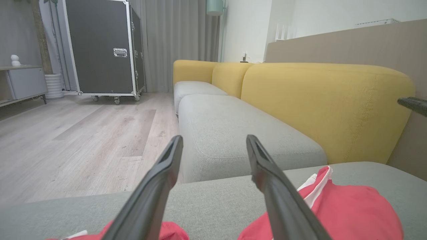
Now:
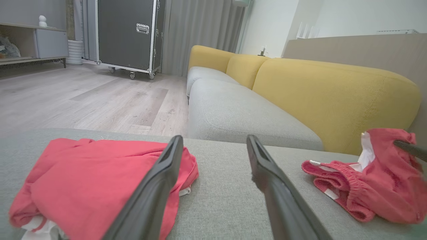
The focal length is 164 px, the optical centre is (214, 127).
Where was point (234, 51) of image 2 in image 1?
[216, 60]
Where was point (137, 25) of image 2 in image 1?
[114, 50]
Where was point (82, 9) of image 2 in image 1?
[57, 41]
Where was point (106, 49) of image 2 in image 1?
[86, 79]
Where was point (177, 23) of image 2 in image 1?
[155, 41]
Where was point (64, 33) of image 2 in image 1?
[40, 69]
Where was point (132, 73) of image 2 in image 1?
[116, 98]
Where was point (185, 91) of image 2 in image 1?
[173, 108]
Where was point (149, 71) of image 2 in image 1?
[134, 94]
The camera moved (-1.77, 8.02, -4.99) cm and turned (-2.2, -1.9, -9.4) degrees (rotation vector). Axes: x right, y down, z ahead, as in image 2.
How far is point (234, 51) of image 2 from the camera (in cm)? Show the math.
Same point in image 1: (216, 60)
Lens distortion: small
Without the rotation = (216, 60) rotated by (2.2, 1.9, 9.4) degrees = (233, 54)
Disparity in y = 54 - 51 = 3 px, too small to triangulate
Depth ≈ 341.4 cm
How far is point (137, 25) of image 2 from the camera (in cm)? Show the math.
Same point in image 1: (114, 50)
Lens distortion: small
Without the rotation = (114, 50) rotated by (2.2, 1.9, 9.4) degrees = (134, 29)
Disparity in y = 29 - 25 = 4 px, too small to triangulate
Depth ≈ 205.5 cm
